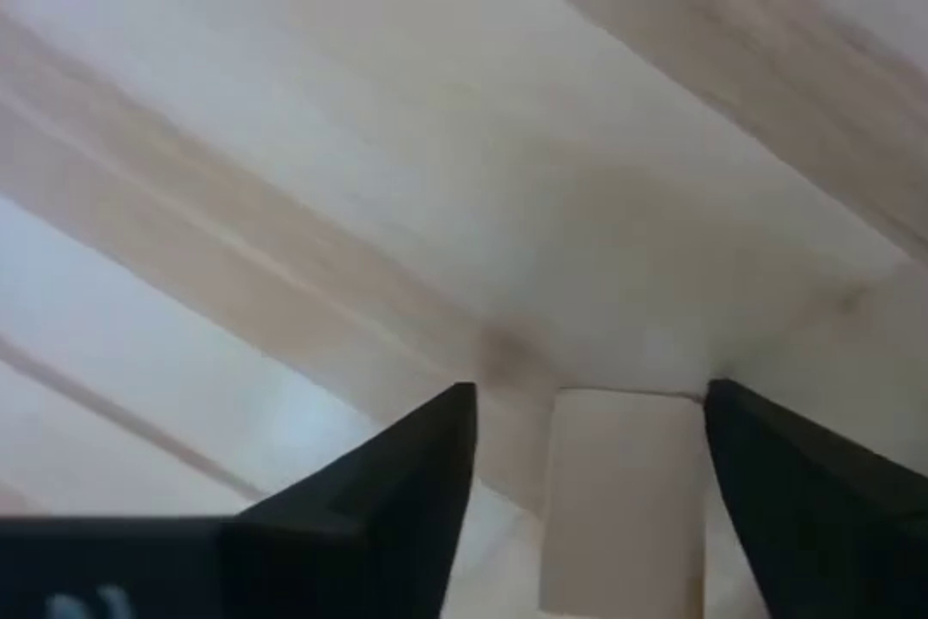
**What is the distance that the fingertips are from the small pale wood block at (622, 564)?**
approximately 2.8 cm

